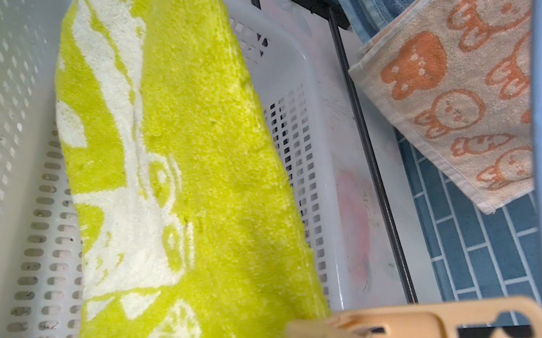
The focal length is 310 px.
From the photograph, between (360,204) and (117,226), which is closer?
(117,226)

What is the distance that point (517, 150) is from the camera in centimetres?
31.3

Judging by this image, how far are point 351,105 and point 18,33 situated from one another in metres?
0.467

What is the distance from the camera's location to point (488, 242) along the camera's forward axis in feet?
1.548

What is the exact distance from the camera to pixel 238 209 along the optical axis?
0.167 metres

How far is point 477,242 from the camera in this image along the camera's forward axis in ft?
1.598

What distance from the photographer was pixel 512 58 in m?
0.252

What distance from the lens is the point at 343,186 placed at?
468 mm

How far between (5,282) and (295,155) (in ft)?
0.804

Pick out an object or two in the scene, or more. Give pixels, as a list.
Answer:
- tan clothespin [395, 336]

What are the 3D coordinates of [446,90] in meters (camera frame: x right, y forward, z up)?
(0.171, 0.290, 0.071)

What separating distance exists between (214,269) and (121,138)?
0.370 feet

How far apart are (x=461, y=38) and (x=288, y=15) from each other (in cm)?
37.3

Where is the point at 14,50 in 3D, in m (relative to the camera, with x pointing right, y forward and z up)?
(-0.176, 0.243, 0.075)

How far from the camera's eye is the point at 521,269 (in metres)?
0.425

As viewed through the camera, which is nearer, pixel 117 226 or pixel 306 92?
pixel 117 226

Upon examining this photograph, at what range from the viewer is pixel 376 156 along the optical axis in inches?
21.92
